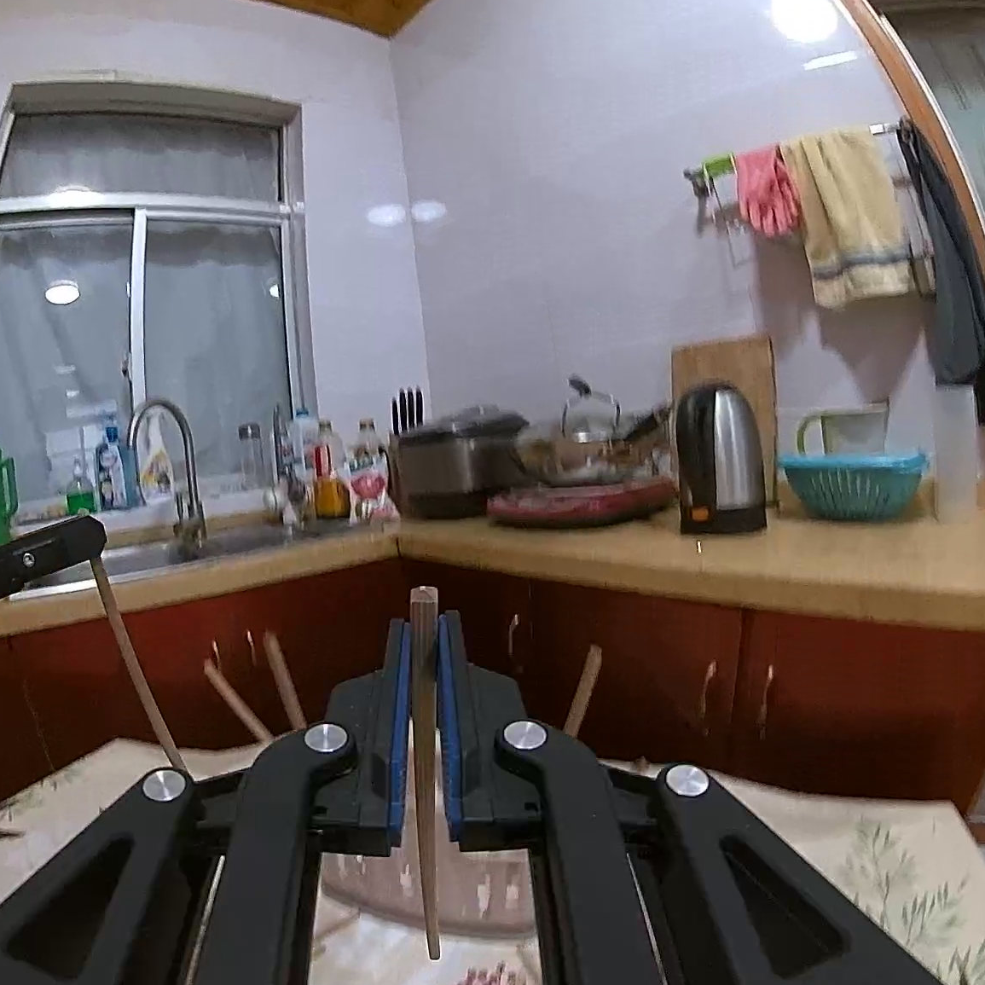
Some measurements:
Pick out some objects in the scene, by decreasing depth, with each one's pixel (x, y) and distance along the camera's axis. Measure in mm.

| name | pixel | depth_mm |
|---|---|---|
| clear plastic container | [253, 473] | 1549 |
| metal faucet | [191, 526] | 1230 |
| dark rice cooker | [449, 466] | 1145 |
| wooden cutting board | [747, 363] | 920 |
| red round tray | [583, 506] | 865 |
| pink rubber glove | [768, 199] | 717 |
| silver electric kettle | [716, 444] | 670 |

